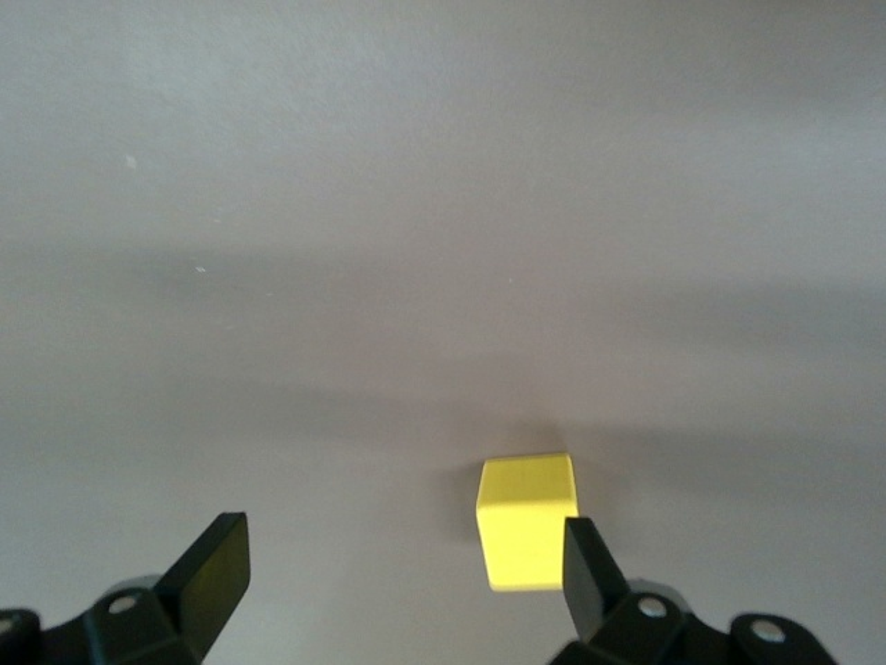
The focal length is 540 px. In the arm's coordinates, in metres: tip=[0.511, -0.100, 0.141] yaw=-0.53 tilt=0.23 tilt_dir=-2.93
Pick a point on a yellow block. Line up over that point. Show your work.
Yellow block: pixel (528, 499)
Spot straight below the gripper: (466, 376)
Offset right in the image ≈ 0.035 m
Offset up in the image ≈ -0.050 m
Image right, in the arm's axes = (cos(yaw), sin(yaw)) = (cos(-0.53), sin(-0.53)) = (0.863, -0.506)
Image up, in the arm's axes = (-sin(yaw), cos(yaw)) = (0.506, 0.863)
Move = offset right · image right + offset up · image up = 0.035 · (0.863, -0.506) + (-0.050) · (0.506, 0.863) = (0.005, -0.061) m
Goal = tip + move = (0.511, -0.100) + (0.005, -0.061) = (0.516, -0.161) m
Distance to move = √(0.005² + (-0.061)²) = 0.061 m
Lined up before the move (within 0.02 m)? 0.061 ≥ 0.02, so no
